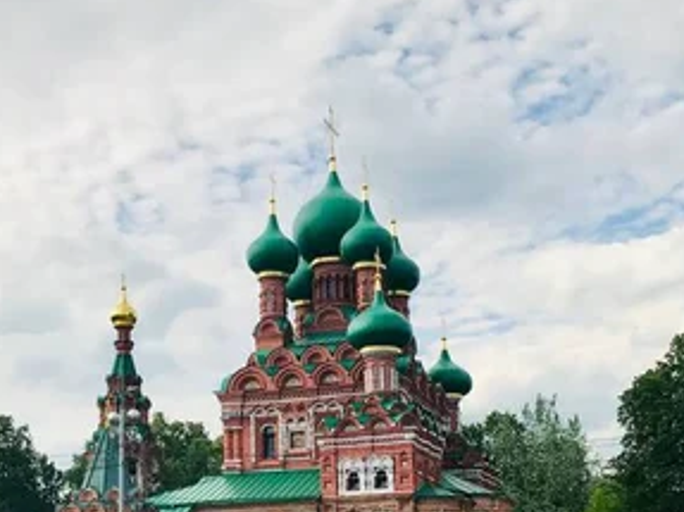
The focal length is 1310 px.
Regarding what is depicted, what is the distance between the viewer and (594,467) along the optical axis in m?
63.5

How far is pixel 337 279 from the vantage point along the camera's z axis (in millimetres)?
56846

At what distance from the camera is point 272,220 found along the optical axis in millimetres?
58725

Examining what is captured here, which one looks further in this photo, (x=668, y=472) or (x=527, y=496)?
(x=527, y=496)

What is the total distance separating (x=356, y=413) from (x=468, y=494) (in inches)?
202

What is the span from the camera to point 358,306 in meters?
55.7

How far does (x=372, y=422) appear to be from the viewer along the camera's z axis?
48664 mm

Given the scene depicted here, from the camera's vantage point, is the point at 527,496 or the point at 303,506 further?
the point at 527,496

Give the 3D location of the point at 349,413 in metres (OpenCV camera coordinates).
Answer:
(0.27, 5.92, 49.35)

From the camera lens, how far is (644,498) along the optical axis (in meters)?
44.1

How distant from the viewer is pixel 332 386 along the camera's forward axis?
177 feet

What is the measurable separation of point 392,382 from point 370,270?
6.47 m

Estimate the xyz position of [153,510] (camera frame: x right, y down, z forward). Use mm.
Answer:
(-7271, 9860, 50896)

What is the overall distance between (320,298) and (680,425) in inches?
743

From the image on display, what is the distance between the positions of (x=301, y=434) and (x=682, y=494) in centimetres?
1718

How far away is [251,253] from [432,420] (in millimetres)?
10951

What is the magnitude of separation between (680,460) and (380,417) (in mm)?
11165

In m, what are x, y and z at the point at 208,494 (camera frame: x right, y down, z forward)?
(-5.31, 9.49, 52.33)

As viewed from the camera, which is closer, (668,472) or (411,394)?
(668,472)

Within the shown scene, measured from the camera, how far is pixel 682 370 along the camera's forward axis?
44580mm

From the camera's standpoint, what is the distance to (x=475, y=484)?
53149 mm
